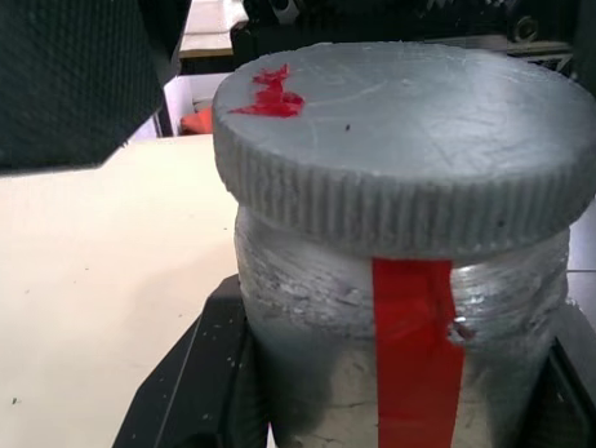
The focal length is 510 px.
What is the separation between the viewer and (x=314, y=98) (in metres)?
0.06

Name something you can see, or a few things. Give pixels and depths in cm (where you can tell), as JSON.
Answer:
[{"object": "lid", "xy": [408, 152]}, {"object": "jar", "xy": [399, 363], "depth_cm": 5.7}]

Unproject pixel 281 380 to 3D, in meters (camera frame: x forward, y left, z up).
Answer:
(0.068, 0.002, -0.021)

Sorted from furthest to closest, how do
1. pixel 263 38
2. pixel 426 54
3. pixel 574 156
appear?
pixel 263 38, pixel 426 54, pixel 574 156

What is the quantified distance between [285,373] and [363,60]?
0.150 feet

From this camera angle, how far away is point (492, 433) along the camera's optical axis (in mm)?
64

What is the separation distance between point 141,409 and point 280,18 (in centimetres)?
9.0

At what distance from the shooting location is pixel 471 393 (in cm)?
5.9

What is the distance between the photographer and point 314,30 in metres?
0.12

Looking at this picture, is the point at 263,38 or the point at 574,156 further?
the point at 263,38

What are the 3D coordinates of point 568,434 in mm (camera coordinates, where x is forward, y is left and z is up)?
(59, -33, -26)

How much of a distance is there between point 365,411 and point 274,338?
1.5 centimetres

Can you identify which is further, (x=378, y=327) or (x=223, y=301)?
(x=223, y=301)

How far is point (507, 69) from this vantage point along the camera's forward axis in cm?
7.1

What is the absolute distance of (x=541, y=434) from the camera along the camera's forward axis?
0.07 m

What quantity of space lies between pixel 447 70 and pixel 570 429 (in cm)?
5.0

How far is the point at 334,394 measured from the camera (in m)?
0.06

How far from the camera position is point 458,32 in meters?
0.11
